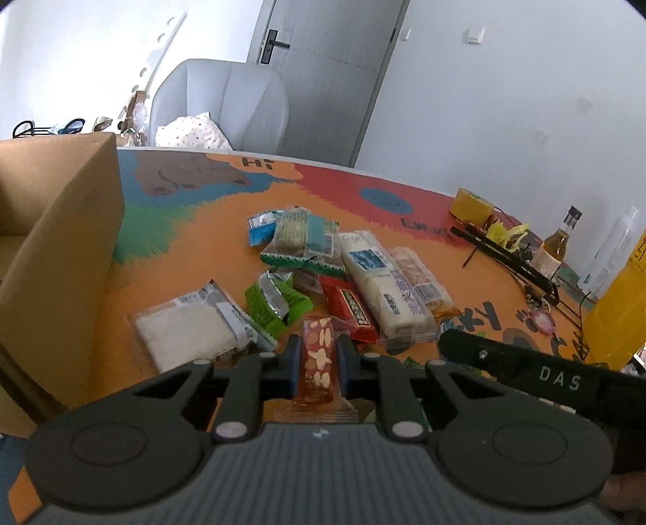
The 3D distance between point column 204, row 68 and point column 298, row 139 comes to 43.0 inches.
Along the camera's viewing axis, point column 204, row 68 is 31.7 inches out.
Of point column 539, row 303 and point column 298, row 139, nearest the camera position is point column 539, row 303.
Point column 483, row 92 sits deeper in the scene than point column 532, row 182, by 6.1 inches.
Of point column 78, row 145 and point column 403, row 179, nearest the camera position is point column 78, row 145.
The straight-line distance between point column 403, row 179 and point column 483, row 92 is 25.3 inches.
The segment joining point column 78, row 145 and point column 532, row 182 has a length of 40.2 inches.
